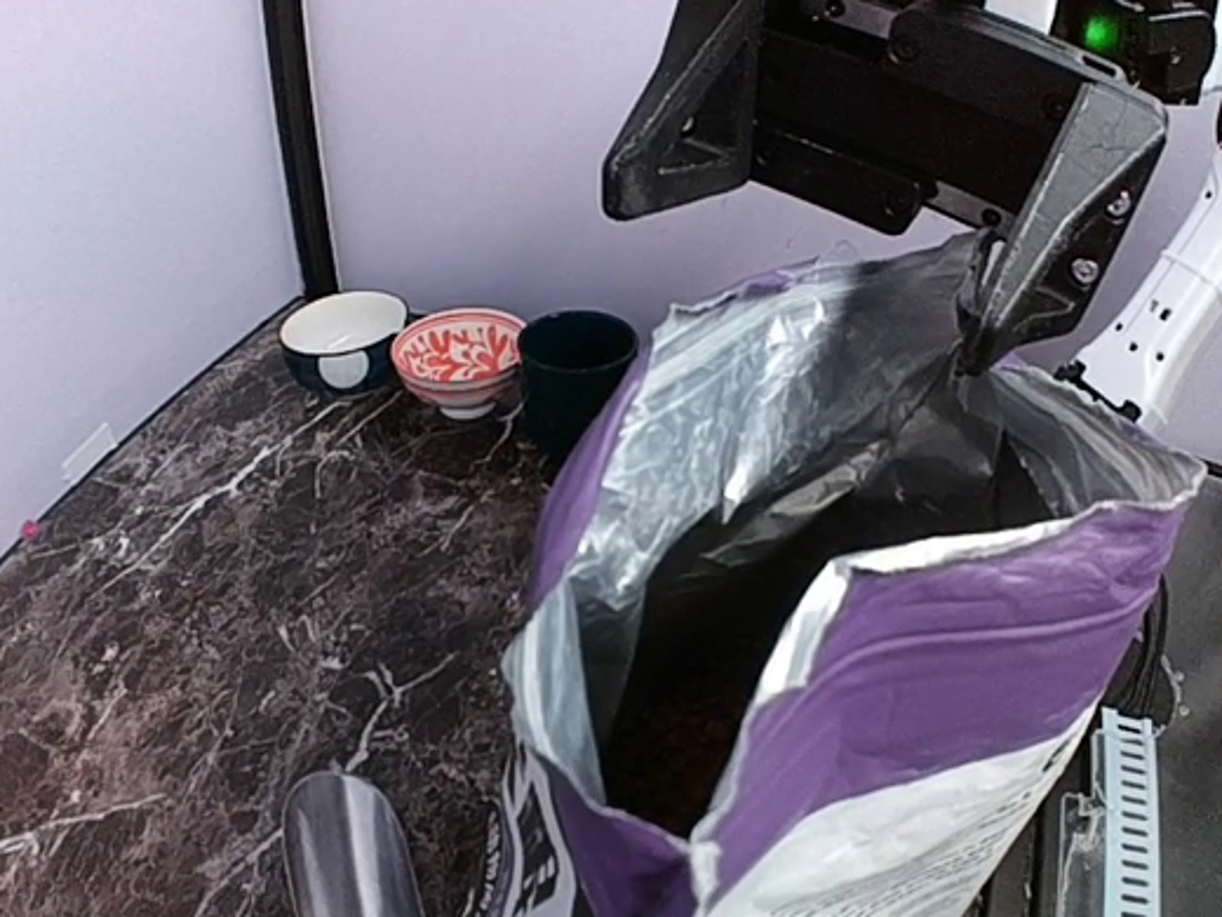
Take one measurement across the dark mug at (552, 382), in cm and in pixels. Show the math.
Physical size ≈ 10.3 cm
Edge pixels: (524, 421), (603, 313)
Size in the image = √((603 − 524)² + (421 − 313)²) = 134 px
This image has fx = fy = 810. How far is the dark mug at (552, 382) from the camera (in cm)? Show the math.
Distance from the camera = focal length × physical size / size in the image = 810 × 10.3 / 134 = 62.3 cm
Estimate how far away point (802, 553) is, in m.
0.160
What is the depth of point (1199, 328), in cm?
38.5
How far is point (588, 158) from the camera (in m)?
0.681
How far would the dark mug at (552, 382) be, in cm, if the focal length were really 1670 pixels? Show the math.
Distance from the camera = focal length × physical size / size in the image = 1670 × 10.3 / 134 = 128.4 cm
